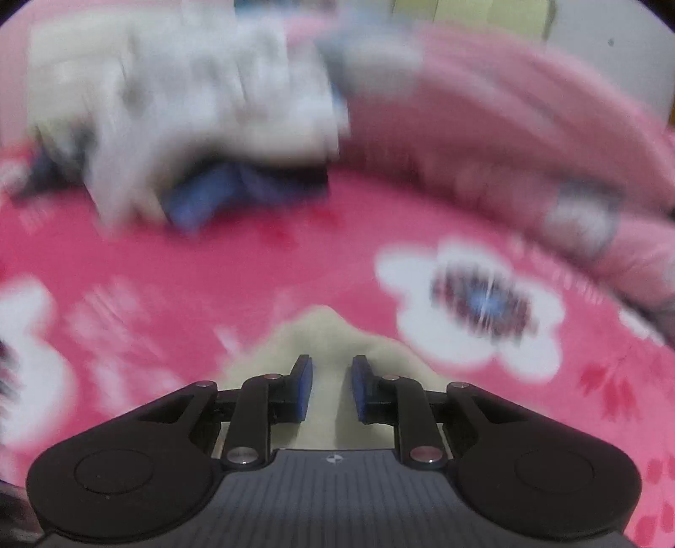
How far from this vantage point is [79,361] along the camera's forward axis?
0.185m

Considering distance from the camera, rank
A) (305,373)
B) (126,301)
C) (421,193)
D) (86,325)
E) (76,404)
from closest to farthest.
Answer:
1. (305,373)
2. (76,404)
3. (86,325)
4. (126,301)
5. (421,193)

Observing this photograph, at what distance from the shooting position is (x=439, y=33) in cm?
34.8

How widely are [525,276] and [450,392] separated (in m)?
0.398

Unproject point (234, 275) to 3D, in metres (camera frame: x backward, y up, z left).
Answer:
(-0.303, 0.014, 0.101)

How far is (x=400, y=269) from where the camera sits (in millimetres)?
363

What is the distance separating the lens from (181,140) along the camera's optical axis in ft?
0.915

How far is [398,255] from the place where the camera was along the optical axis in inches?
15.21

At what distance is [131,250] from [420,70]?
45.2 centimetres

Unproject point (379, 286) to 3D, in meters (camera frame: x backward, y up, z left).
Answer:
(-0.334, 0.003, -0.046)

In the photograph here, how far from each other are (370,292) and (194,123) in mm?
265

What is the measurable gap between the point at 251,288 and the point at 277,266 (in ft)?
0.147

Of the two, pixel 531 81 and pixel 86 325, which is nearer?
pixel 86 325

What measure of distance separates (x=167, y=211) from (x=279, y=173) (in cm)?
14.2

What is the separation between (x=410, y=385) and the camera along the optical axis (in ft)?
0.304

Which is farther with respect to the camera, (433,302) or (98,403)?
(433,302)

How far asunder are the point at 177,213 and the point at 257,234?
0.335 feet

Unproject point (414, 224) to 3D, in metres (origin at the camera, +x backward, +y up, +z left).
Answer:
(-0.452, 0.097, -0.118)

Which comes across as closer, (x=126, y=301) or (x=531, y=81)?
(x=126, y=301)

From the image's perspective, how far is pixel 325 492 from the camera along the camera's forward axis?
47 mm

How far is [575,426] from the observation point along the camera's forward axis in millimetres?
220

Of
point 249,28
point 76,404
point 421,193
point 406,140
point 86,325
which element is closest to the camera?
point 76,404

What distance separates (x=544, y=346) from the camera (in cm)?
30.0
